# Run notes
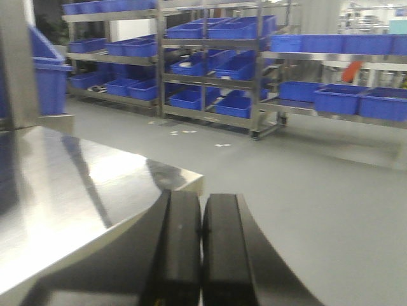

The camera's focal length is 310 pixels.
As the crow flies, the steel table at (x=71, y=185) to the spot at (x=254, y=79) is 2.5m.
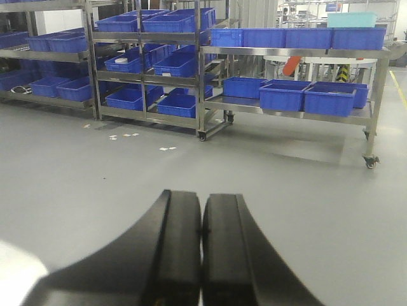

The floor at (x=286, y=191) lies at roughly 2.0m from the camera.
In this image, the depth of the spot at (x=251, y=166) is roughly 2.4m.
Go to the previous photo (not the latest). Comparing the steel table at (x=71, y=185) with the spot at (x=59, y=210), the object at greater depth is the steel table at (x=71, y=185).
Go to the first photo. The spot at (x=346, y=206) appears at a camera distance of 1.9m.
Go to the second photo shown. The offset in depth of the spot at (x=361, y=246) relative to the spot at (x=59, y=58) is -1.9m.
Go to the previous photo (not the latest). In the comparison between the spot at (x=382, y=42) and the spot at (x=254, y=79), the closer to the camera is the spot at (x=382, y=42).
